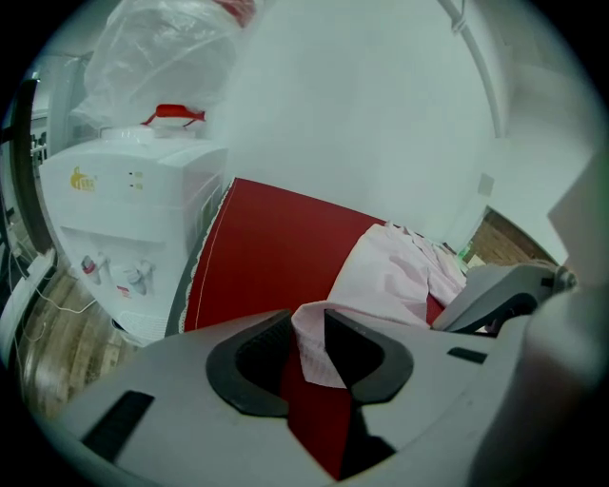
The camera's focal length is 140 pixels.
3D distance between the spot at (391, 246) and the spot at (348, 242) (centimetres) ... 14
3D dist the spot at (419, 249) to the spot at (188, 248) (centimetres) ... 69
farther item, the spot at (346, 324) vs the spot at (391, 181) ... spot at (391, 181)
line length the spot at (346, 324) to the spot at (326, 132) (centimetres) ... 48
camera depth of the spot at (188, 248) (centimetres) ... 15
proximity winner the spot at (419, 249) vs the spot at (326, 132) ... spot at (326, 132)
